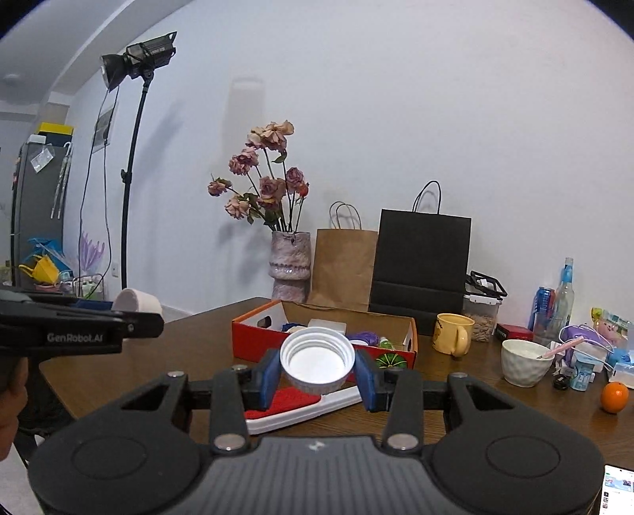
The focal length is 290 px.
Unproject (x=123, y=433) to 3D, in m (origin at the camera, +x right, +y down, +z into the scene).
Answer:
(-0.044, 0.033, 0.050)

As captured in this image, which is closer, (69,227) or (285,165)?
(285,165)

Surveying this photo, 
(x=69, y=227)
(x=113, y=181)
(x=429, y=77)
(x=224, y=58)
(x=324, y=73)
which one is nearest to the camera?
(x=429, y=77)

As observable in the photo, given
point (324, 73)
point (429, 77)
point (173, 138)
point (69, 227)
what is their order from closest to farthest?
point (429, 77)
point (324, 73)
point (173, 138)
point (69, 227)

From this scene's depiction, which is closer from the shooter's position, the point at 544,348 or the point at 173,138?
the point at 544,348

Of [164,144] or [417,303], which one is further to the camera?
[164,144]

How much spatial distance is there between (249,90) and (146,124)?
2.531 feet

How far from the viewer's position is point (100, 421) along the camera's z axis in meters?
0.051

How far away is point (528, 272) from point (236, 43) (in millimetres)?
1535

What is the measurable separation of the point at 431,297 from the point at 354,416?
1.541ft

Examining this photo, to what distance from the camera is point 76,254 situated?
182.9cm

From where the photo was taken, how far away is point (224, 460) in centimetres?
4.9

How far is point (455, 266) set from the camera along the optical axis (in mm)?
709

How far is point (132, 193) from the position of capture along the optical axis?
1.389m

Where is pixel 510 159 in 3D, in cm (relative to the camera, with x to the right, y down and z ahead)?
(58.3, -38.1, 69.4)

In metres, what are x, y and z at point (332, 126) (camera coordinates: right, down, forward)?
(0.049, -0.545, 0.904)

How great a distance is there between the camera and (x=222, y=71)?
1054 millimetres

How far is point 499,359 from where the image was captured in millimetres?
586

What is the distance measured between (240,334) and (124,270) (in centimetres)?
73.1

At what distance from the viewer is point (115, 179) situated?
1.474m

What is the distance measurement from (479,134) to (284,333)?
809 mm

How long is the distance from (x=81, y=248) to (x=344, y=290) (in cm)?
215.8

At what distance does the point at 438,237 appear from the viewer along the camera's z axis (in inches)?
28.44
